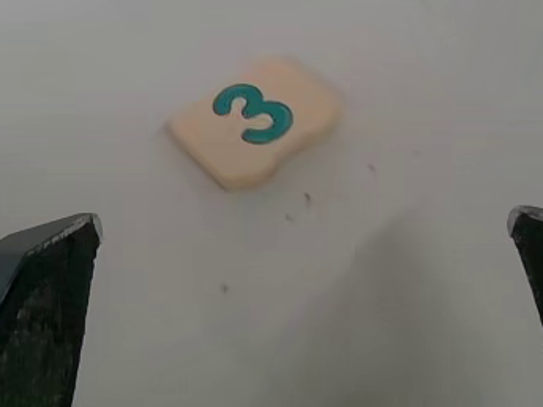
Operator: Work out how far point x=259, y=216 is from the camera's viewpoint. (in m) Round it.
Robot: In camera coordinates, point x=259, y=216 has a depth of 0.13 meters.
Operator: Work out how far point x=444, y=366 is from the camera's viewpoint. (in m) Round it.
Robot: In camera coordinates, point x=444, y=366 has a depth of 0.12 meters.
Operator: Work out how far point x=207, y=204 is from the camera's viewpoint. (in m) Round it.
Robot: In camera coordinates, point x=207, y=204 has a depth of 0.14 meters.
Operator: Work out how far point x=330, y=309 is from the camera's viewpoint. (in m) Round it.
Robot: In camera coordinates, point x=330, y=309 has a depth of 0.12 meters.
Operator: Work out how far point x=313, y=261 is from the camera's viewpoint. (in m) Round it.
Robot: In camera coordinates, point x=313, y=261 has a depth of 0.13 meters.
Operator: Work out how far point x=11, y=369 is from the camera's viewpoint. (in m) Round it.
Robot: In camera coordinates, point x=11, y=369 has a depth of 0.07 meters.
